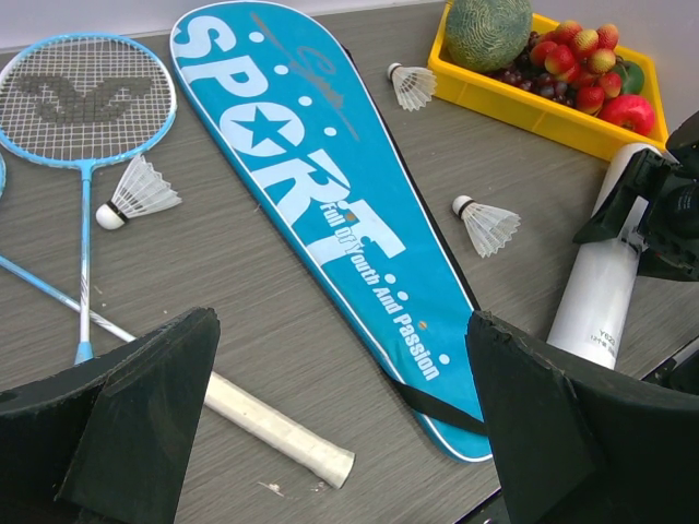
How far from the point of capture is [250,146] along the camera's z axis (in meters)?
0.511

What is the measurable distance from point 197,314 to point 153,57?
56.2cm

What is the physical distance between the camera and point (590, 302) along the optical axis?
0.442 meters

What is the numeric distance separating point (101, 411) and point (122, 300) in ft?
1.200

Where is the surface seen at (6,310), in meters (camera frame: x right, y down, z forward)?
(-0.307, 0.041, 0.377)

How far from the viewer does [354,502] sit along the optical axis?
1.178ft

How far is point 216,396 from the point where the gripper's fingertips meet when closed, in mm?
253

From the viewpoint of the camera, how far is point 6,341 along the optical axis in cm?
36.5

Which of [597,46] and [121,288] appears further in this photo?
[597,46]

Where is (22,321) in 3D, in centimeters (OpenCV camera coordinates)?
(-29.1, 5.0, 37.5)

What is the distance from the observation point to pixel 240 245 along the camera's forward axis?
45.8 centimetres

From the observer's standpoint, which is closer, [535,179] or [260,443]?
[260,443]

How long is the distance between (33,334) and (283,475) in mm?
250

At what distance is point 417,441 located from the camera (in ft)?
1.295

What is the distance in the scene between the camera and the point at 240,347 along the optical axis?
15.92 inches

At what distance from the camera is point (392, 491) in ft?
1.212

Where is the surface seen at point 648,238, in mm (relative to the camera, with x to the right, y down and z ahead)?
(306, -27, 437)

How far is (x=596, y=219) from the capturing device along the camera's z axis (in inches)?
19.02

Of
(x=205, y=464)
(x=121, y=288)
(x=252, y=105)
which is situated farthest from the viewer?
(x=252, y=105)

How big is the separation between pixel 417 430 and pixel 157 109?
47.2 centimetres

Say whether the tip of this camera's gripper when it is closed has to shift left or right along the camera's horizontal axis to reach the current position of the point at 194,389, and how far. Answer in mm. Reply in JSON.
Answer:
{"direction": "left", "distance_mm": 43}

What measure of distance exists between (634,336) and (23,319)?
644 millimetres

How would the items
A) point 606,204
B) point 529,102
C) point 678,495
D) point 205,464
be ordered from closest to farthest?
point 678,495, point 205,464, point 606,204, point 529,102

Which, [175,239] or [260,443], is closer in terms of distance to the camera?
[260,443]

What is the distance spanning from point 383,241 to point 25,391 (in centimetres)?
41.7

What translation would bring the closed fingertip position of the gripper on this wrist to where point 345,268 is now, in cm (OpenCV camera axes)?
(-0.2, -1.4, 30.4)

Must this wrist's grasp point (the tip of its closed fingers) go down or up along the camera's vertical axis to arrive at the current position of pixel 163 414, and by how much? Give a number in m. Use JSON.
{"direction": "down", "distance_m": 0.019}
